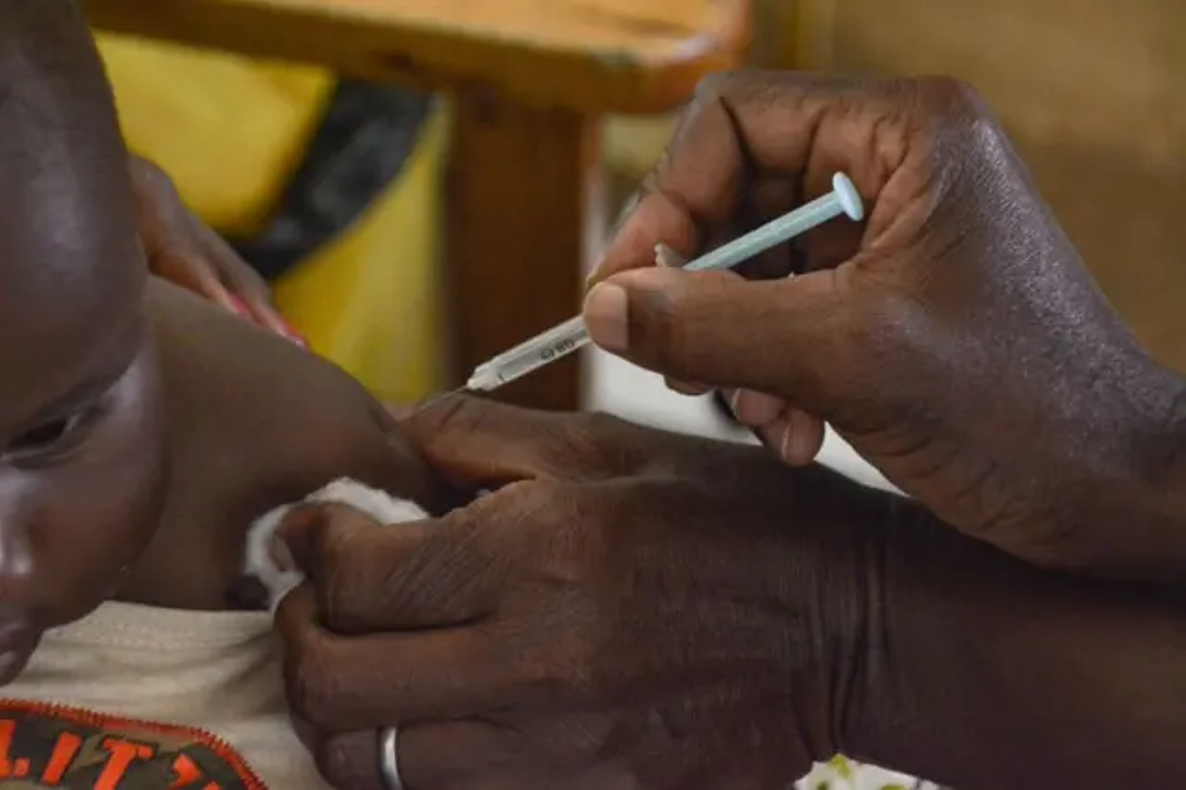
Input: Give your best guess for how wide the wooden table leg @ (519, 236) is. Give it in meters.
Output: That'd be about 0.07 meters.
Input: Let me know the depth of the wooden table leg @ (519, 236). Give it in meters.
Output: Approximately 1.23 meters.
